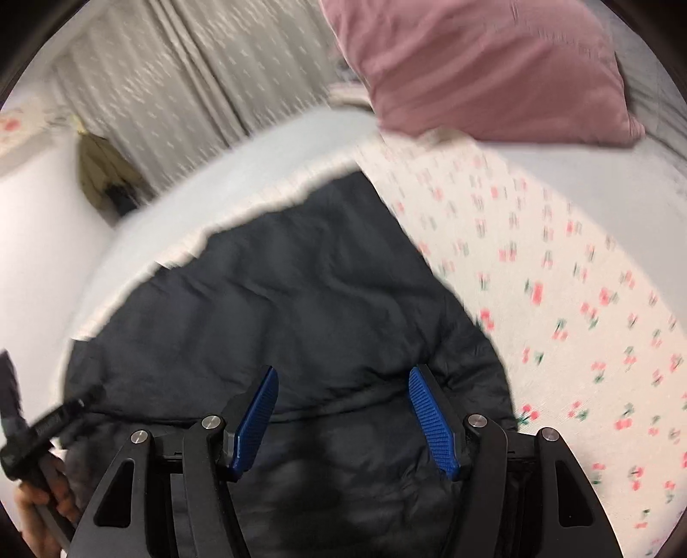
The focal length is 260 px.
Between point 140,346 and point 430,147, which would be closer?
point 140,346

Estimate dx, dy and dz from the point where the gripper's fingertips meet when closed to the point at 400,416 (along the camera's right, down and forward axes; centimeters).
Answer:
(3.2, 3.3, 1.0)

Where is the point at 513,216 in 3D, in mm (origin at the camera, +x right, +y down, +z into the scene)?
(160, -76, 201)

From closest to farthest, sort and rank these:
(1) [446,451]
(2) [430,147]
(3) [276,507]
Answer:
(1) [446,451] < (3) [276,507] < (2) [430,147]

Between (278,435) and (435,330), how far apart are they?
116 millimetres

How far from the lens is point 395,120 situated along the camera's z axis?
355 millimetres

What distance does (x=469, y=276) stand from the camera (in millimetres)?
182

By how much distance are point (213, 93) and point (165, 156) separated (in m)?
0.62

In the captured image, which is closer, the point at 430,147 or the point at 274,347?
the point at 274,347

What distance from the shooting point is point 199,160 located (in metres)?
1.63

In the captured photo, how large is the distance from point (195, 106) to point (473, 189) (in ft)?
7.07

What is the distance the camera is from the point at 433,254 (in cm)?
20.8

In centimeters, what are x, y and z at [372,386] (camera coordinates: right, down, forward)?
(1.7, 5.2, 14.7)

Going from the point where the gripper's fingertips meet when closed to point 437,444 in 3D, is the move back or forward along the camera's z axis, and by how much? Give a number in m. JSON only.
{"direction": "back", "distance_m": 0.057}

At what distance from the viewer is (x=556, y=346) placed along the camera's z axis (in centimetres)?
12.6

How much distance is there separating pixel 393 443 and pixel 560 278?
0.17 metres

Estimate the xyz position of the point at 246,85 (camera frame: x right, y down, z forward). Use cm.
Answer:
(-73.1, -160.5, 139.8)

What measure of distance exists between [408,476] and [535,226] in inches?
8.83

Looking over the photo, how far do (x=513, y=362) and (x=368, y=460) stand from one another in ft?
0.34

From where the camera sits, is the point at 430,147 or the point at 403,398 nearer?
the point at 403,398

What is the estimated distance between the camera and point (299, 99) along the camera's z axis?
1.58m

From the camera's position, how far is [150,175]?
60.99 inches

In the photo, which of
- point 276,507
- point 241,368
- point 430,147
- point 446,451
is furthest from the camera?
point 430,147

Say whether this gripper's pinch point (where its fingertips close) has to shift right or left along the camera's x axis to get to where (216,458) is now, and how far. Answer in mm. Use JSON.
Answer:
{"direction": "left", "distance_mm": 37}

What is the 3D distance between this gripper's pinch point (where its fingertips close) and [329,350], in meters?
0.03

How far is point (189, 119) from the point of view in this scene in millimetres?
1409

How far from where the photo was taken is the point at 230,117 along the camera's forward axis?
1522mm
